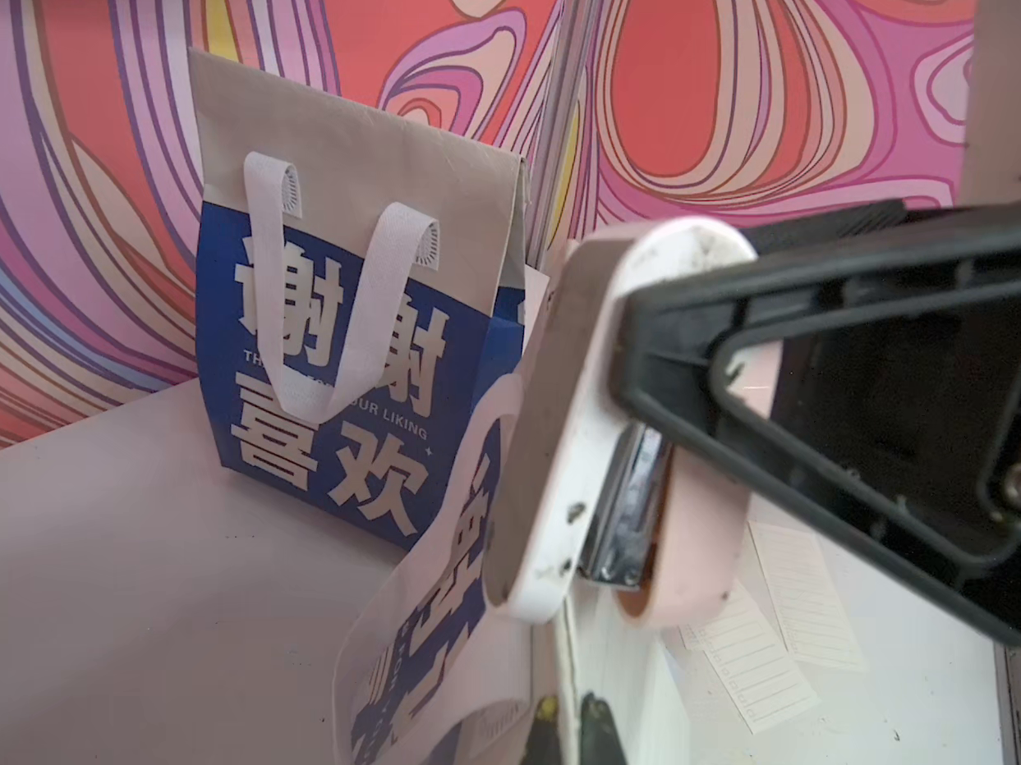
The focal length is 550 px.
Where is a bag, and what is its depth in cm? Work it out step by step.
Location: (360, 223)
Endpoints: (356, 103), (356, 524)
Size in the image = 524 − 103 = 421 px
Real size ≈ 24.7 cm
Depth = focal length × real size / size in the image = 550 × 24.7 / 421 = 32.3 cm
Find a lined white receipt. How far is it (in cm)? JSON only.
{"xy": [760, 675], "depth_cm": 41.0}
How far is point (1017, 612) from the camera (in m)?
0.089
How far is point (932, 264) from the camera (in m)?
0.079
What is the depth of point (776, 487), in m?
0.082
